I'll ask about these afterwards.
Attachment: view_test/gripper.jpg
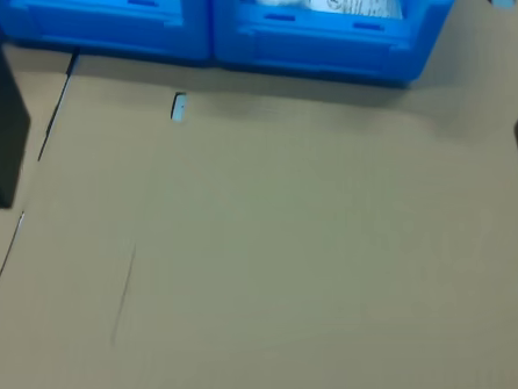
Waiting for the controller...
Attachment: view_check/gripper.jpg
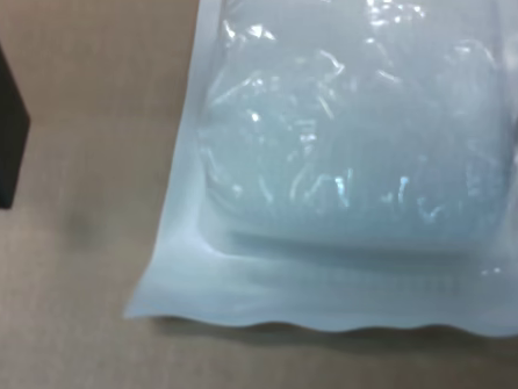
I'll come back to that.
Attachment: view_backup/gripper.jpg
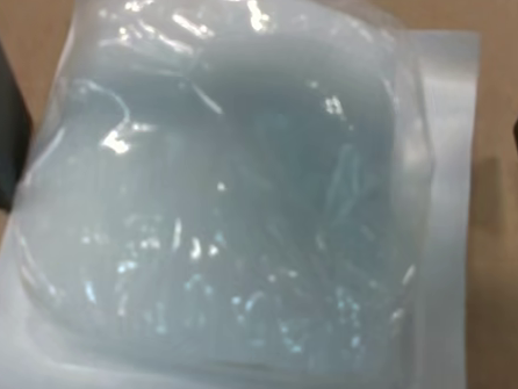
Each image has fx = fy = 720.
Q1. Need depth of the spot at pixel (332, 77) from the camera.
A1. ~0.097 m

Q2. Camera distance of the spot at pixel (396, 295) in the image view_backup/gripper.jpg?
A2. ~0.097 m

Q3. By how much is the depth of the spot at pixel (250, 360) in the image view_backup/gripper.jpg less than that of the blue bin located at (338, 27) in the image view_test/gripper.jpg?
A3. 0.390 m

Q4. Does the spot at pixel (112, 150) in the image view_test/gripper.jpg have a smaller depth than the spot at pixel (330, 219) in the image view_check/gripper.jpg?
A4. no

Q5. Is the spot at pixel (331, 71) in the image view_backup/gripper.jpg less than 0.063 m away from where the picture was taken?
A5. no

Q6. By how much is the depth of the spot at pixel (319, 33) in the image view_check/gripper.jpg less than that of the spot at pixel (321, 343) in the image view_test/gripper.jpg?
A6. 0.295 m

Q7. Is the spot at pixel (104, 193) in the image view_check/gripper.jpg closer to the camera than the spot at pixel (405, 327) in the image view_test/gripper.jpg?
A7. yes

